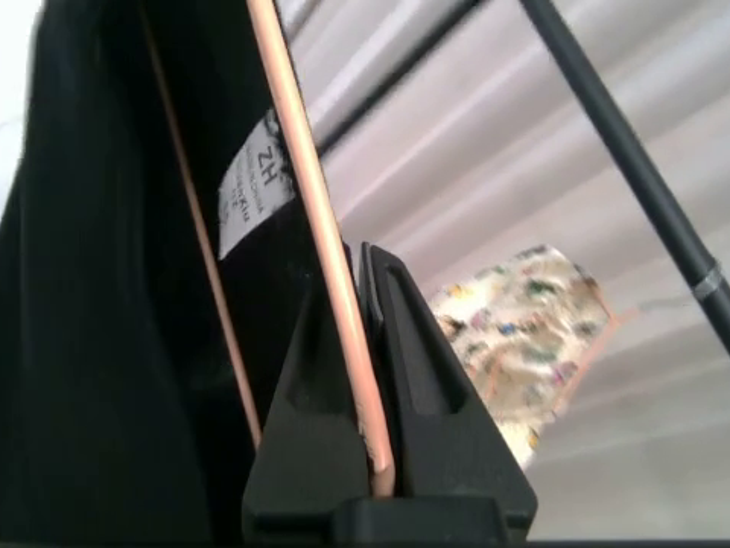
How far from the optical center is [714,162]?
0.799m

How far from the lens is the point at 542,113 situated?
105.8 centimetres

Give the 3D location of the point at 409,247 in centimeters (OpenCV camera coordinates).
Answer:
(11.6, -7.3, 132.4)

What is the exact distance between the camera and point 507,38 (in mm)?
1089

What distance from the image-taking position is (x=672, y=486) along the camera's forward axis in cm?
87.9

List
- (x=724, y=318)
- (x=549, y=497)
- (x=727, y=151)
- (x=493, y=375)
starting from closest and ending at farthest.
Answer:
(x=724, y=318) → (x=493, y=375) → (x=727, y=151) → (x=549, y=497)

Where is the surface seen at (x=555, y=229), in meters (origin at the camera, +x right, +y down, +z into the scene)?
(0.391, -0.094, 1.051)

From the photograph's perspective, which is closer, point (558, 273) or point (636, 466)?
point (558, 273)

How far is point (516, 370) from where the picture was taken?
525mm

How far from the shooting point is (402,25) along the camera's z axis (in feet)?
4.255

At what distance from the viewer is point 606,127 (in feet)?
1.515

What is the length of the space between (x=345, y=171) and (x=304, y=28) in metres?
0.531

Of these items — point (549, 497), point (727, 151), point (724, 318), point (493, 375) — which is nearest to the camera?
point (724, 318)

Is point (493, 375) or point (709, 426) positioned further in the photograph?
point (709, 426)

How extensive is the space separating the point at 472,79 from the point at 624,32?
0.340 meters

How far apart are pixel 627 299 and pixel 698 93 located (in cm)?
36.0

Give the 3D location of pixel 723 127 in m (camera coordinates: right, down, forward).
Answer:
(0.540, -0.223, 0.789)

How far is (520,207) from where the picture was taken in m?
1.103

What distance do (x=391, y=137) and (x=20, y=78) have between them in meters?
1.042

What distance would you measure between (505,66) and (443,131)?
20.3cm

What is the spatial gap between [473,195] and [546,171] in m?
0.179

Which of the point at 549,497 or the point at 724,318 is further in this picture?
the point at 549,497

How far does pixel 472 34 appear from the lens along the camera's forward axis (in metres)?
1.148
